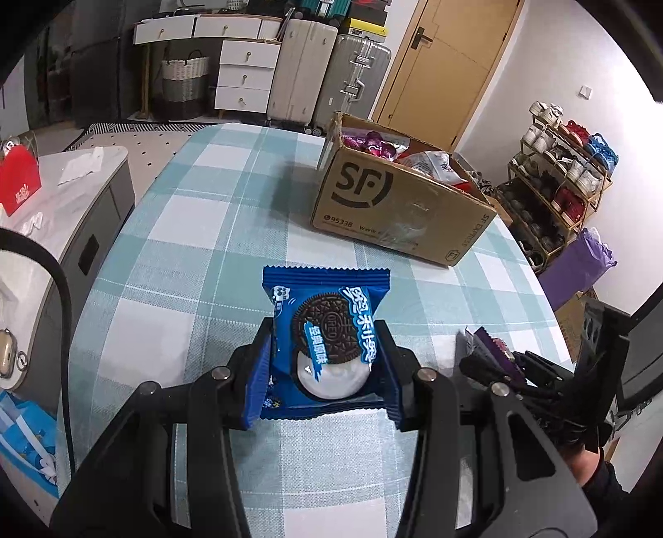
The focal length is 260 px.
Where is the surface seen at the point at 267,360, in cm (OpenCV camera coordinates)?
(-2.1, 3.7, 8.8)

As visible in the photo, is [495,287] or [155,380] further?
[495,287]

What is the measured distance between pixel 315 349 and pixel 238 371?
2.9 centimetres

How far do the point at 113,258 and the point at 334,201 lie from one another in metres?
0.228

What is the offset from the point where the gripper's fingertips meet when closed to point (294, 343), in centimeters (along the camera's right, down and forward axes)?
(-1.1, -0.3, -3.8)

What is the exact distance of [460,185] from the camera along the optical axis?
286 millimetres

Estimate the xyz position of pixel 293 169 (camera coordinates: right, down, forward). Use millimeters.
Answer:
(-46, -133, 358)

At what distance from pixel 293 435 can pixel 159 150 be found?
1.404 metres

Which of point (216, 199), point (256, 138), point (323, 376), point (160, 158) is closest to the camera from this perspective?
point (323, 376)

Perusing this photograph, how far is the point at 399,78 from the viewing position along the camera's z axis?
5.451 feet

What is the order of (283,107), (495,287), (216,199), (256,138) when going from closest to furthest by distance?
1. (216,199)
2. (495,287)
3. (256,138)
4. (283,107)

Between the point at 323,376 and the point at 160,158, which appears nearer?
the point at 323,376

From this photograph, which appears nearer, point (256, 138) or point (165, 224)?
point (165, 224)

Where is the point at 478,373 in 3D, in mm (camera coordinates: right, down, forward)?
(134, 99, 176)

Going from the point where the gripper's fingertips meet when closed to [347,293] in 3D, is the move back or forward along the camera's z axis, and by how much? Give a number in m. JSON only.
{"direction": "back", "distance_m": 0.029}

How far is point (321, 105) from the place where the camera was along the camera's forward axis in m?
1.411

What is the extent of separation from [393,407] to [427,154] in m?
0.317

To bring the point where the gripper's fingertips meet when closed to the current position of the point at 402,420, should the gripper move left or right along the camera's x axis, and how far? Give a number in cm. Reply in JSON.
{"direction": "right", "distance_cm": 2.2}

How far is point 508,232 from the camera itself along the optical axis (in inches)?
18.97

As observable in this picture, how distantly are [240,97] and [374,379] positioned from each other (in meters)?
1.699

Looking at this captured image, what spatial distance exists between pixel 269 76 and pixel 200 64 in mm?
459

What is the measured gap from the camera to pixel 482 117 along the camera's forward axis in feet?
6.029

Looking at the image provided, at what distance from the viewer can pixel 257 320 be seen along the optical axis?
0.196 m

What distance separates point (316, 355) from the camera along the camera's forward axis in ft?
0.287

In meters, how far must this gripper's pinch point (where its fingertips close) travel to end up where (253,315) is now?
0.088

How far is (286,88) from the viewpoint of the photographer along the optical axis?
1.295 m

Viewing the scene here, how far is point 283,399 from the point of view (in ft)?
0.288
